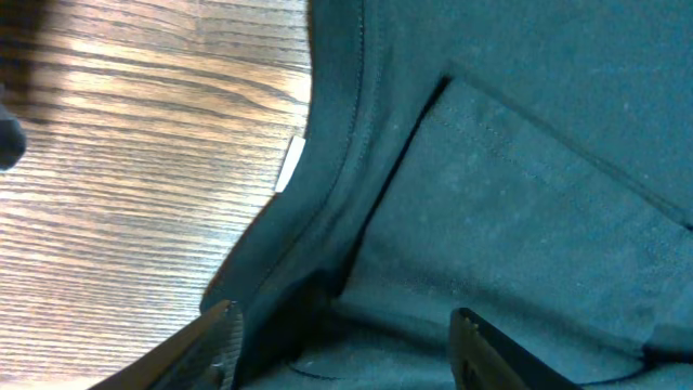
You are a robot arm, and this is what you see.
the surface at [512, 238] depth estimate (cm): 18
sensor-to-surface at [530, 316] distance (cm): 19
the surface at [662, 319] distance from lens (cm): 20
